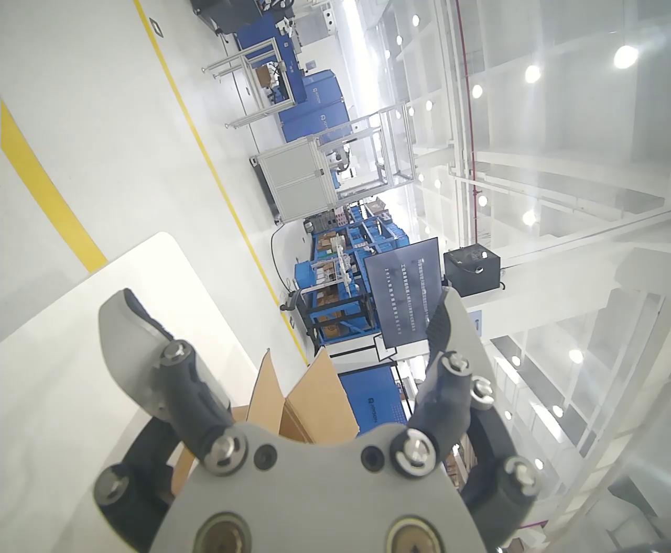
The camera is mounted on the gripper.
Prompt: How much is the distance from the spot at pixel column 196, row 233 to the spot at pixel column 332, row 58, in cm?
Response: approx 627.3 cm

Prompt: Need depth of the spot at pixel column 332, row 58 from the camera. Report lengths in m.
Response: Maybe 5.549 m.

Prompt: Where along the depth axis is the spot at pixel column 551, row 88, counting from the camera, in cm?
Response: 347.0 cm.

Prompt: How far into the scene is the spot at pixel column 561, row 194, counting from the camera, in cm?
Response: Maybe 385.2 cm.

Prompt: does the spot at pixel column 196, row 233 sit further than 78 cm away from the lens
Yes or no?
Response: yes

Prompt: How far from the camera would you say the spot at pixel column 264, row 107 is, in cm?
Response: Somewhere near 287.7 cm.

